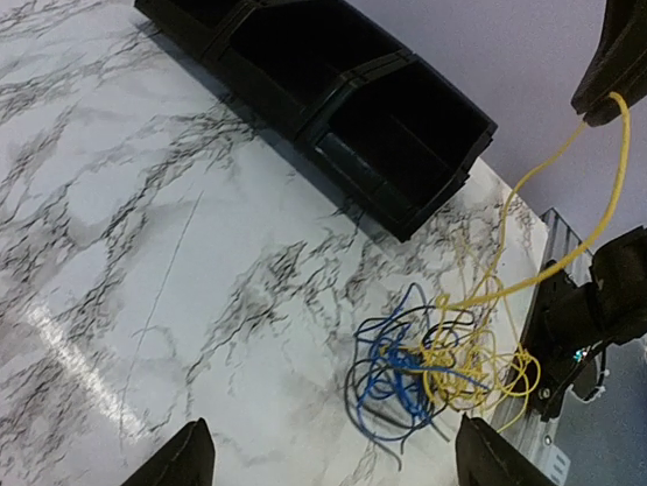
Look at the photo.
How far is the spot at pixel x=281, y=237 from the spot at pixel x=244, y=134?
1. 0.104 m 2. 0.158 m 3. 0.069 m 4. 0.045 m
1. 0.104 m
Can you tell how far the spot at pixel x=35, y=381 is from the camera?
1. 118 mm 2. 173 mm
2. 173 mm
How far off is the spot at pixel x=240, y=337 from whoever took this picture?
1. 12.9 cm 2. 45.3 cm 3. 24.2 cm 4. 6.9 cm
3. 24.2 cm
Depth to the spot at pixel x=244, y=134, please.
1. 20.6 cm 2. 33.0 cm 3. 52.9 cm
2. 33.0 cm
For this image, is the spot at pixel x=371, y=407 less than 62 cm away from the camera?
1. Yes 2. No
1. Yes
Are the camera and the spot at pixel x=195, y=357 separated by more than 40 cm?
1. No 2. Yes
1. No
